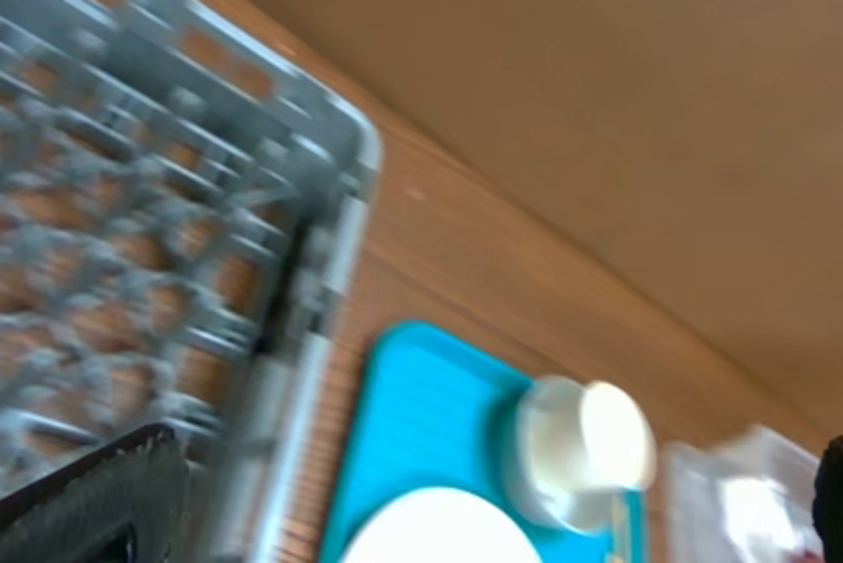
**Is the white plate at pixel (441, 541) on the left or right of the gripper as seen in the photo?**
Left.

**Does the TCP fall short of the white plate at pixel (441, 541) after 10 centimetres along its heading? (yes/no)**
Yes.

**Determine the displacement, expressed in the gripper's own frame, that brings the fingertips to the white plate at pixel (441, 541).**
4.1 centimetres to the left / 31.3 centimetres down / 23.4 centimetres forward.

